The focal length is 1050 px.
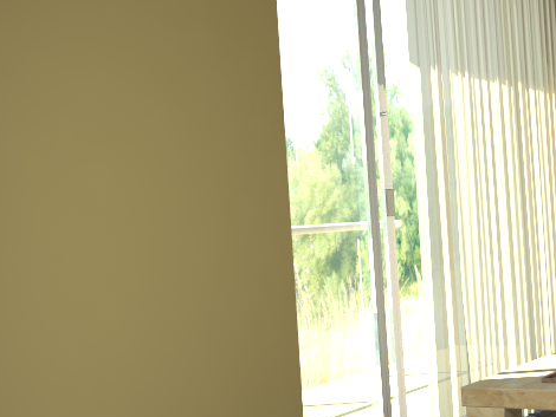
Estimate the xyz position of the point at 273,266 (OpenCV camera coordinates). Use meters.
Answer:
(-0.01, 0.19, 3.48)

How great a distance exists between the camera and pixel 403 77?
299 inches

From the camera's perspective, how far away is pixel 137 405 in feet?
9.63

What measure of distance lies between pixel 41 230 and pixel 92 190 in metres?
0.21

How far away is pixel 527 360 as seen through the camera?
4.99 m

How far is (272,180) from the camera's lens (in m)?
3.51

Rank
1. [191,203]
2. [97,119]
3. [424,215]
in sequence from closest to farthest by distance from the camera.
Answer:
1. [97,119]
2. [191,203]
3. [424,215]

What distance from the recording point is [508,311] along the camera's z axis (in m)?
4.82

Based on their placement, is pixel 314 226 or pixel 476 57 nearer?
pixel 314 226

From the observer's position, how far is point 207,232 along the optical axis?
322cm

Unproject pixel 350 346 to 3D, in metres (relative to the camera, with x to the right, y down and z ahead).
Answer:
(0.29, 0.55, 4.14)

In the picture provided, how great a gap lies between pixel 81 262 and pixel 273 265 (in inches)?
33.4

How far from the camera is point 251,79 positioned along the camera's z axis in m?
3.45

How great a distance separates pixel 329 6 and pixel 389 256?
1.09 metres

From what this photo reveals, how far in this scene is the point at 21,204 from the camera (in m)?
2.66

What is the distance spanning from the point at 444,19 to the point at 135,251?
6.98 feet

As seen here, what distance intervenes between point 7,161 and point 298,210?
4.87ft

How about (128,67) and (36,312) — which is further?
(128,67)

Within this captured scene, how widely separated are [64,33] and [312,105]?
141 cm

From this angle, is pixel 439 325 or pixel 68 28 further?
pixel 439 325

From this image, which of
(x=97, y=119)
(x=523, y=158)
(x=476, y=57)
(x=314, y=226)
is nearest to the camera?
(x=97, y=119)

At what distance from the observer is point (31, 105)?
270cm

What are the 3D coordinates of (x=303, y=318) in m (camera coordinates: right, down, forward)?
(0.10, 0.41, 3.89)
